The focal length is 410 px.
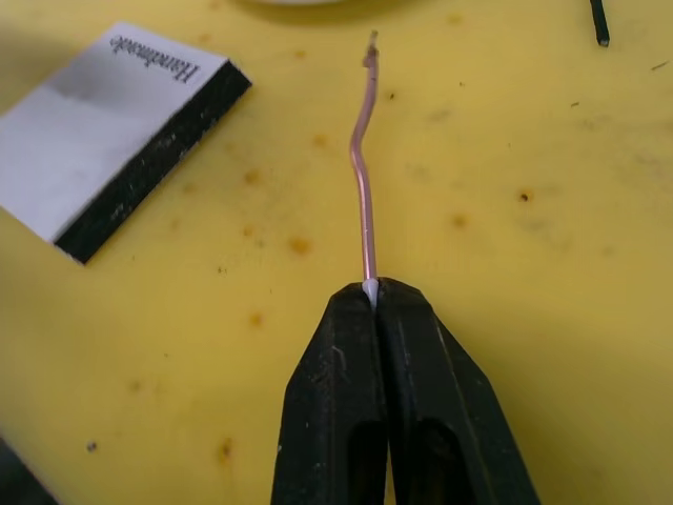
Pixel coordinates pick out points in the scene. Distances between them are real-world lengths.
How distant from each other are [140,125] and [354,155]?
0.075 meters

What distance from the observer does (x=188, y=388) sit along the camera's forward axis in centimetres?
10.6

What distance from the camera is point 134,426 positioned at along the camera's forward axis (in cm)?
10.4

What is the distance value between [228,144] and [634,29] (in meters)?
0.147

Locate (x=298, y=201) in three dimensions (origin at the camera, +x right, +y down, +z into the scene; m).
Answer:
(-0.012, -0.015, 0.128)

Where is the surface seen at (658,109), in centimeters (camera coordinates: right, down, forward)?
(9.9, -4.4, 12.6)

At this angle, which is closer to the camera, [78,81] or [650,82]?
[650,82]

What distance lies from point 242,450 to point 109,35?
0.172m

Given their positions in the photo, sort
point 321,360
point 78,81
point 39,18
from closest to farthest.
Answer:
point 321,360, point 78,81, point 39,18

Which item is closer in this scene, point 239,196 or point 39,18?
point 239,196

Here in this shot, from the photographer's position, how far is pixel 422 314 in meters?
0.082

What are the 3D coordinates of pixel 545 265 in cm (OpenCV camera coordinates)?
(5.5, 0.4, 10.9)

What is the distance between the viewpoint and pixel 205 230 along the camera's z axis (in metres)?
0.128

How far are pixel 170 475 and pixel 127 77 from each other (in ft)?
0.453

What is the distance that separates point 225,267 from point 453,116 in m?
0.087

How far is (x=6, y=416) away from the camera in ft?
0.360

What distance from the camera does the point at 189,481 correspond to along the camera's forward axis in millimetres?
97

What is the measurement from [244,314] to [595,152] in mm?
114

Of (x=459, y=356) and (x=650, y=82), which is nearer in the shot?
(x=459, y=356)

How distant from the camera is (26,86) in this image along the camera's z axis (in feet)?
0.564

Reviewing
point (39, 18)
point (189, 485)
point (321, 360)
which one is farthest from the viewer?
point (39, 18)

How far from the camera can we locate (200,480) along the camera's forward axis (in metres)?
0.097

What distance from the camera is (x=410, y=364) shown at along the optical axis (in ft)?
0.220
